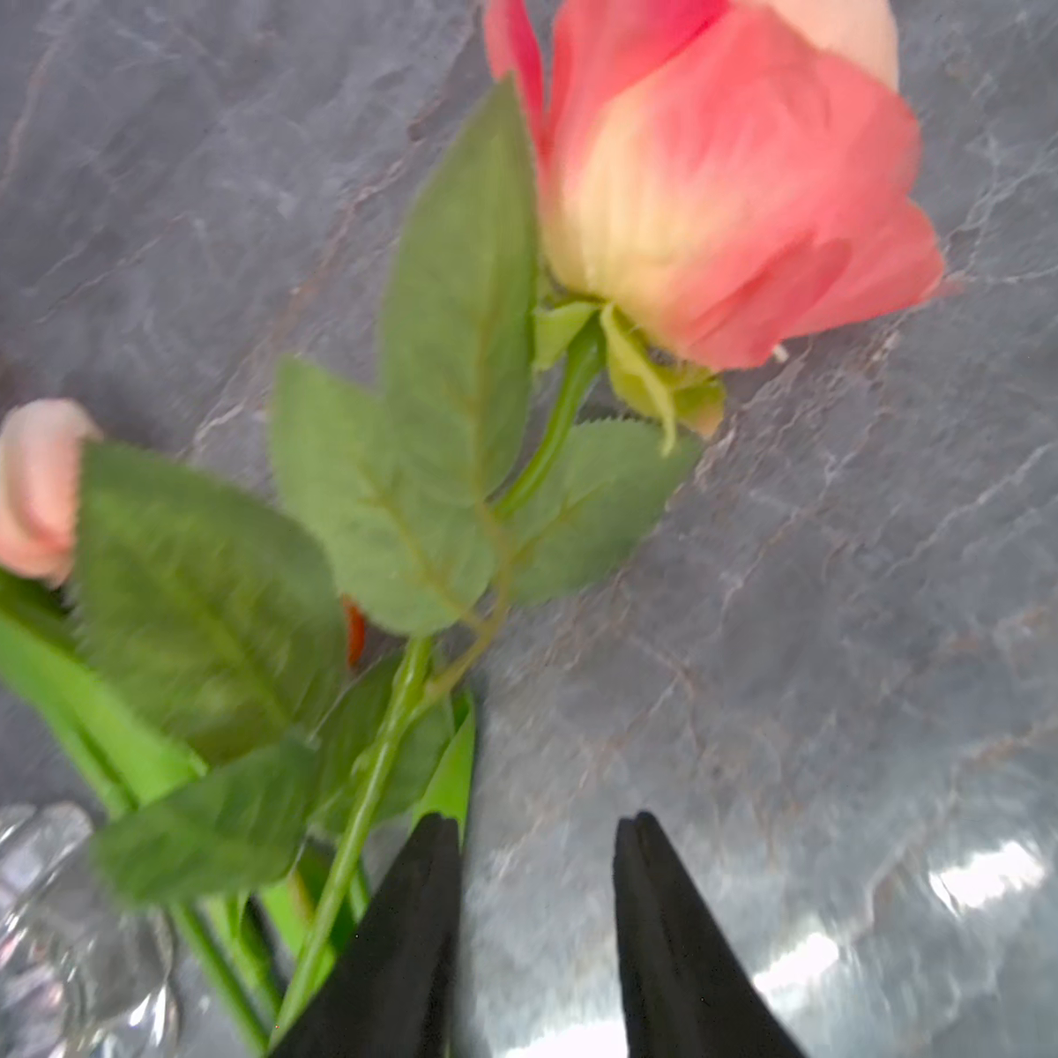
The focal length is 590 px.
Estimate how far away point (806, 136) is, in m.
0.08
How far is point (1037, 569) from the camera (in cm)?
11.3
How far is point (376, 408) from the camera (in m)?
0.10
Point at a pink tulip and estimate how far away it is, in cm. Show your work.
Pixel: (29, 497)
Endpoints: (16, 573), (55, 400)
Size in the image = sqrt((55 - 16)**2 + (573 - 400)**2) = 177 px
Physical size ~ 4.3 cm
Depth = focal length * physical size / size in the image = 590 * 4.3 / 177 = 14.3 cm
